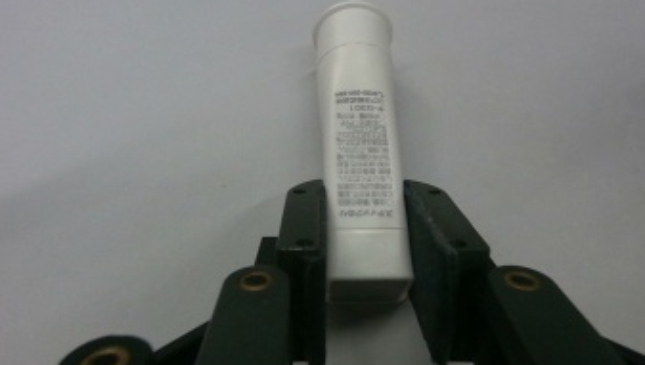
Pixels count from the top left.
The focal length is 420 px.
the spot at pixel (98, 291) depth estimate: 10.9 cm
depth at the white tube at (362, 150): 9.1 cm
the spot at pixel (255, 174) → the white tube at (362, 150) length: 4.9 cm
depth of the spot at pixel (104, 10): 17.4 cm
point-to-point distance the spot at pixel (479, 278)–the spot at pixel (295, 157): 7.7 cm
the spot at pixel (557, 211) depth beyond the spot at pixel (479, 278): 5.5 cm
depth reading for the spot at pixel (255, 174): 12.9 cm
